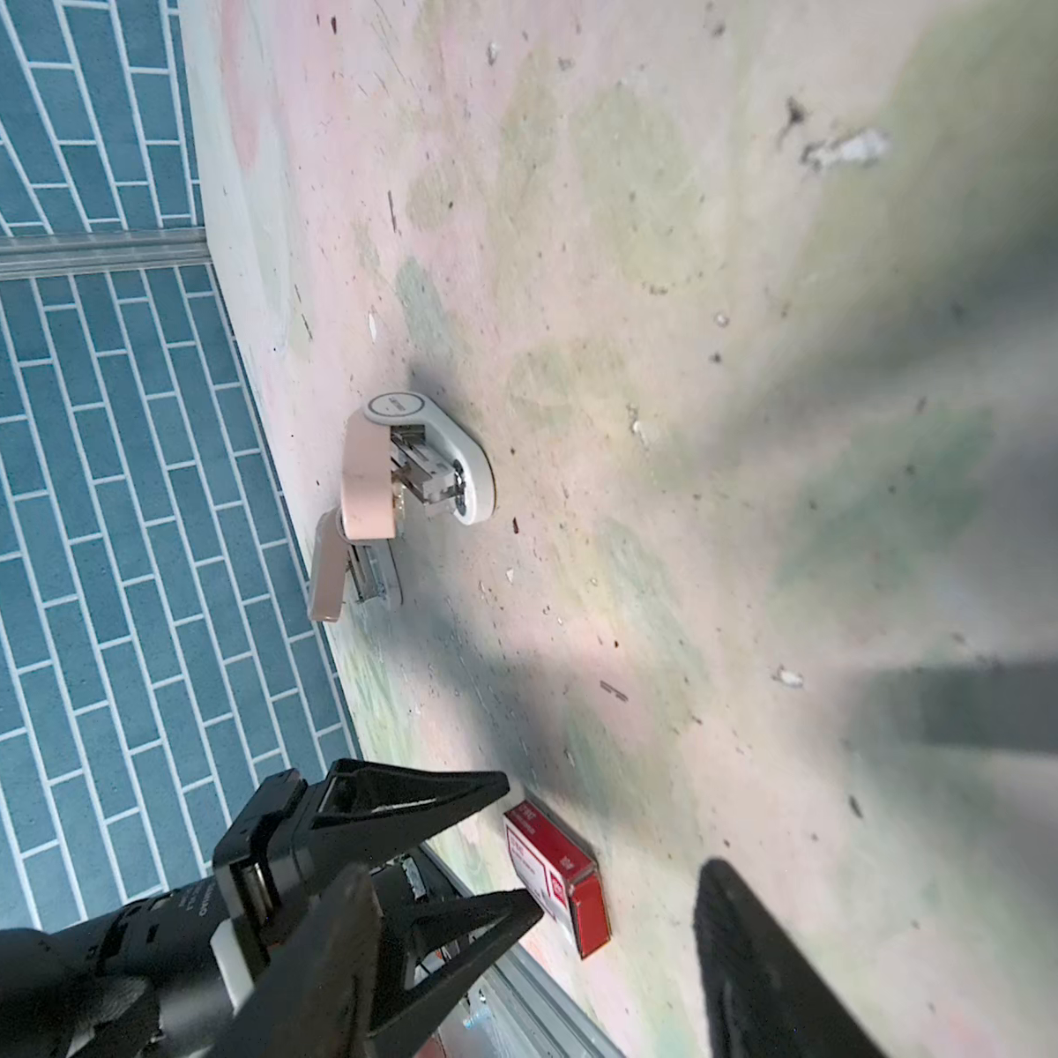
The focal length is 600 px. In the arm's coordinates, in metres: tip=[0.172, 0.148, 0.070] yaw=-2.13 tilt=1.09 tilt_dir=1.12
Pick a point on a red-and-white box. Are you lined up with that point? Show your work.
Red-and-white box: pixel (555, 868)
Going straight down, the gripper lands at: (779, 750)
Error right in the image ≈ -0.056 m
Error up in the image ≈ -0.105 m
Image right, in the arm's axes = (cos(yaw), sin(yaw)) = (cos(-2.13), sin(-2.13)) = (-0.531, -0.848)
Image up, in the arm's axes = (-sin(yaw), cos(yaw)) = (0.848, -0.531)
Move = error right × image right + error up × image up = -0.056 × (-0.531, -0.848) + (-0.105) × (0.848, -0.531) = (-0.059, 0.103) m
New position = tip + move = (0.172, 0.148) + (-0.059, 0.103) = (0.113, 0.251) m
Length of the move = √((-0.059)² + 0.103²) = 0.119 m
Lined up (within 0.02 m)? 0.119 ≥ 0.02, so no
